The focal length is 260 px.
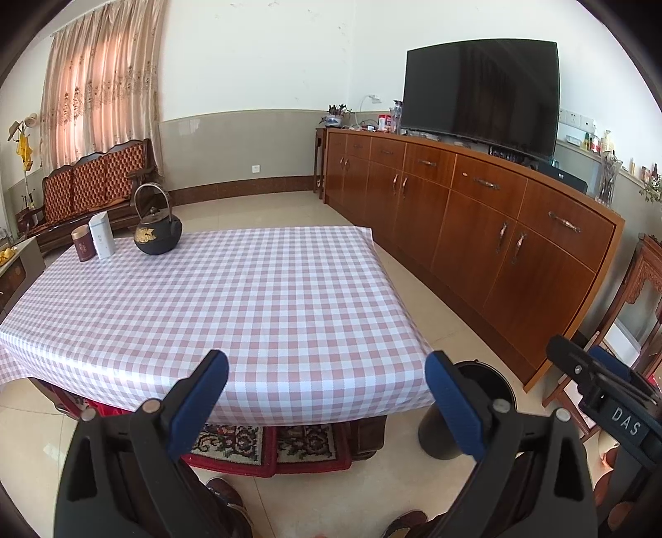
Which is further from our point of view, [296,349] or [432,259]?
[432,259]

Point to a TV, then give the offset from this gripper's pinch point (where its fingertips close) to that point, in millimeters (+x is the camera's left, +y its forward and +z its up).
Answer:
(480,91), offset (-859, 748, 1073)

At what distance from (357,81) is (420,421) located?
9.854 feet

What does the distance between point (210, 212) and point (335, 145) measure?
1.328 meters

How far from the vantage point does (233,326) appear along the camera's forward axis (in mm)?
391

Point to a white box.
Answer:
(103, 236)

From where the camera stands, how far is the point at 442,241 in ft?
3.759

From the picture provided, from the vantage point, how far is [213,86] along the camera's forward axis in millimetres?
1854

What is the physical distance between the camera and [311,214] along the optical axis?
219.5 centimetres

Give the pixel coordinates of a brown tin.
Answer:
(83,244)

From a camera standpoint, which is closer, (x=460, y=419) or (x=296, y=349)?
(x=460, y=419)

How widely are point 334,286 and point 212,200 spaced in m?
2.589

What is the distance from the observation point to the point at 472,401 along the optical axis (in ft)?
0.231

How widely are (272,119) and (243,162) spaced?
0.578m

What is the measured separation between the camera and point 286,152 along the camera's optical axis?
2.558m

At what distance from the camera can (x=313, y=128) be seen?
8.100 feet

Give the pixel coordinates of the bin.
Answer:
(470,373)

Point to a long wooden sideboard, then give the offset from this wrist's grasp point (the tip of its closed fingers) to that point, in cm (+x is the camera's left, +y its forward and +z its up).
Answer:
(496, 232), offset (-69.8, 70.0, 23.4)

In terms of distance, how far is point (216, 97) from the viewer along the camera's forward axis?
1941 mm

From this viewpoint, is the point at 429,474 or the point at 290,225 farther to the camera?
the point at 290,225

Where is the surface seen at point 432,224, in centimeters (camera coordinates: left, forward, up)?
(-55.7, 118.5, 29.5)

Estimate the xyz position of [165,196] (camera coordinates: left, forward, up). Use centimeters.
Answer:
(39.6, 52.0, 21.5)

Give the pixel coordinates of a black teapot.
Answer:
(157, 236)
